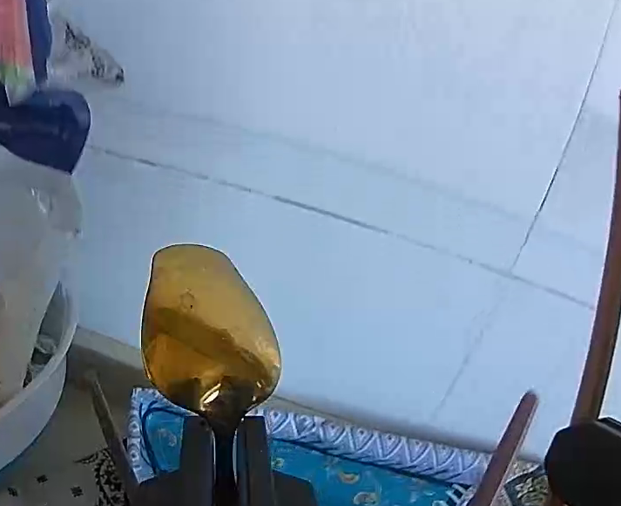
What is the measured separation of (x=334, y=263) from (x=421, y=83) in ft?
0.330

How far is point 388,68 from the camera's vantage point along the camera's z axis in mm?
226

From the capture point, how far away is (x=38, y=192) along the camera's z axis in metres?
0.176

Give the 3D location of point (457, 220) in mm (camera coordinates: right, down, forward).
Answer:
(71, -16, 253)

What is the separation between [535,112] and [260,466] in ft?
0.654

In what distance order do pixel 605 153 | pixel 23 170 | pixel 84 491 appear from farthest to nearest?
pixel 84 491
pixel 605 153
pixel 23 170

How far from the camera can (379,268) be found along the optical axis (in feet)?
0.890

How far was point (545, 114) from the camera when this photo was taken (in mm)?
222

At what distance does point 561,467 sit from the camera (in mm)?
97

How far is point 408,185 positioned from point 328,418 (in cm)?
15.4

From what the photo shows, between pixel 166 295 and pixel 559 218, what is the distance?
0.199 metres

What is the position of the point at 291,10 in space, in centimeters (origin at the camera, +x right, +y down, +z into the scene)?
(-0.5, -10.7, 22.0)

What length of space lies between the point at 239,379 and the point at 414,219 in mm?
159

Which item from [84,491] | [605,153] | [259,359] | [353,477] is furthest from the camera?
[353,477]

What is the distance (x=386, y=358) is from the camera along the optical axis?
0.296 m

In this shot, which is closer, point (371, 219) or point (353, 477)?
point (371, 219)

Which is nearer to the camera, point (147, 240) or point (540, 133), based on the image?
point (540, 133)

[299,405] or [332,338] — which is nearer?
[332,338]

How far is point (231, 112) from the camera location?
0.807ft

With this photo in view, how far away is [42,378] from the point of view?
0.699 ft

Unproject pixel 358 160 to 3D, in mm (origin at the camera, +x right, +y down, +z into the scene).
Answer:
(23, -43, 248)

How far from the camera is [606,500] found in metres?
0.084

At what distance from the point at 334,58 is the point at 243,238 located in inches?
4.06
